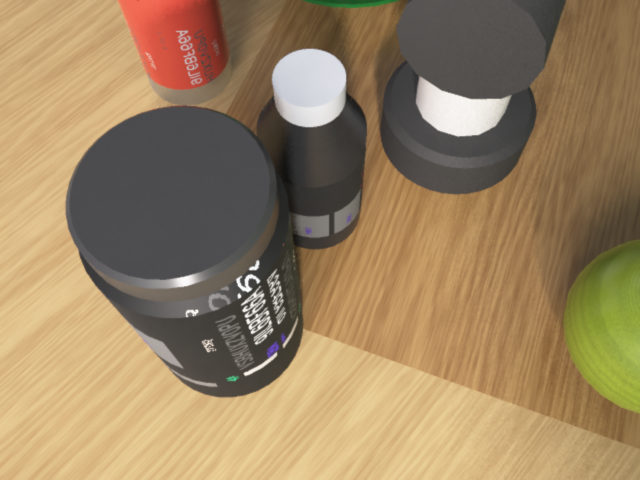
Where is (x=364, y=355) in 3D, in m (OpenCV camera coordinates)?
(0.022, 0.058, 0.326)

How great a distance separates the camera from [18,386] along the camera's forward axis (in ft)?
1.057

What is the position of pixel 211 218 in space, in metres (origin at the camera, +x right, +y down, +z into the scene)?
(-0.033, -0.007, 0.200)

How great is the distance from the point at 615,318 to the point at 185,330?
0.174 m

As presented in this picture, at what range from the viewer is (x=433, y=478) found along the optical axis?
0.300 meters

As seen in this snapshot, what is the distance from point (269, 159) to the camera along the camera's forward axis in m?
0.211

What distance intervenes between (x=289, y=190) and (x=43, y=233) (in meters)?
0.153

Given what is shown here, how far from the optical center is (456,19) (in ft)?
0.852

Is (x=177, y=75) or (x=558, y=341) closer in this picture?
(x=558, y=341)

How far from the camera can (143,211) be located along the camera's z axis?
202mm

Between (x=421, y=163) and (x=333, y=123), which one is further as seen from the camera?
(x=421, y=163)

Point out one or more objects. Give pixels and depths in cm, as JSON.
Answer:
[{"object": "bottle", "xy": [316, 146], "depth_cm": 27.5}]

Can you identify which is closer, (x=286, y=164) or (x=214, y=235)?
(x=214, y=235)

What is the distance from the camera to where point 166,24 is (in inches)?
13.22

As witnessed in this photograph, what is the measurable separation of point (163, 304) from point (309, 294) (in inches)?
5.58

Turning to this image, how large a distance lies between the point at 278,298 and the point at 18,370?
0.166 meters

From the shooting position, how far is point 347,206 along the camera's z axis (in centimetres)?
32.1

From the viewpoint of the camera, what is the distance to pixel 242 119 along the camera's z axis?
390 millimetres
